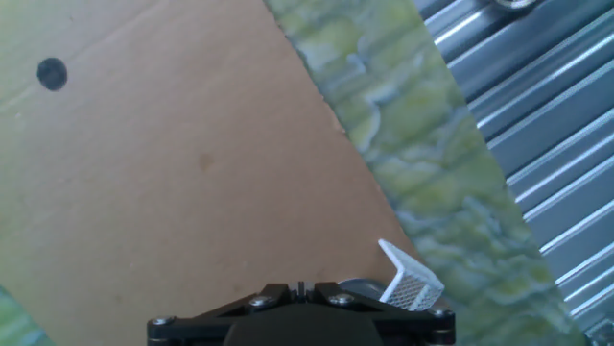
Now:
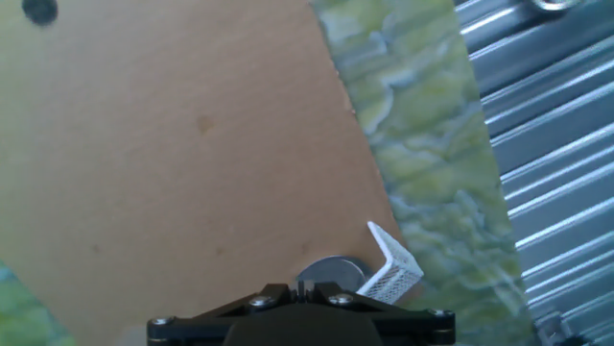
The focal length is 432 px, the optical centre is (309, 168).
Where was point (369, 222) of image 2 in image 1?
[380, 240]
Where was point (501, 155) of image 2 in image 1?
[501, 156]
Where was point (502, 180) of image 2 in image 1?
[508, 182]
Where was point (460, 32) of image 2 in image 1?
[434, 42]
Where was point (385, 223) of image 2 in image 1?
[396, 240]
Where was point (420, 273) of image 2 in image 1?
[440, 286]
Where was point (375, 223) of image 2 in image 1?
[386, 240]
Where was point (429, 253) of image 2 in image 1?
[450, 268]
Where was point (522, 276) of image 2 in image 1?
[556, 283]
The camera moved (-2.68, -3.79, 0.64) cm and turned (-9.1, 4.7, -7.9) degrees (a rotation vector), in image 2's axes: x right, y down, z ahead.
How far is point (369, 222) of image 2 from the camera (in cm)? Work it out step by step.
Same point in image 1: (380, 240)
Lens distortion: small
With the camera's turn undone = (380, 240) rotated by (9.1, -4.7, 7.9) degrees = (338, 177)
Parallax in y = 177 - 222 = -45 px
Pixels from centre = 177 - 168 = 9 px
Depth = (focal length · move down - pixels from centre · move ahead) / parallax = (432 · (-3.79) - 9 · 0.64) / (-45) = (-1637.28 - 5.76) / (-45) = -1643.04 / (-45) = 36.5 cm
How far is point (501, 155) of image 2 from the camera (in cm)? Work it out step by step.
Same point in image 1: (501, 156)
Lens distortion: small
With the camera's turn undone = (501, 156) rotated by (9.1, -4.7, 7.9) degrees = (467, 112)
Parallax in y = 112 - 155 = -43 px
Pixels from centre = 112 - 168 = -56 px
Depth = (focal length · move down - pixels from centre · move ahead) / parallax = (432 · (-3.79) - (-56) · 0.64) / (-43) = (-1637.28 - (-35.84)) / (-43) = -1601.44 / (-43) = 37.2 cm
